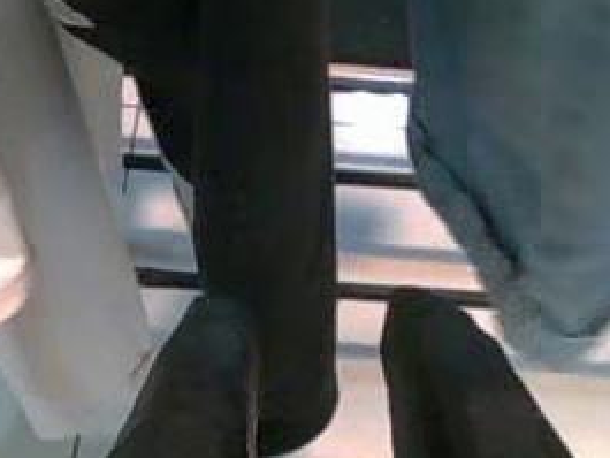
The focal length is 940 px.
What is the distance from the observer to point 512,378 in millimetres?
82

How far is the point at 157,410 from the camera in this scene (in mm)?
76

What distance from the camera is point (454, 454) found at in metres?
0.073

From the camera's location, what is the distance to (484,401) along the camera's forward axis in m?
0.077
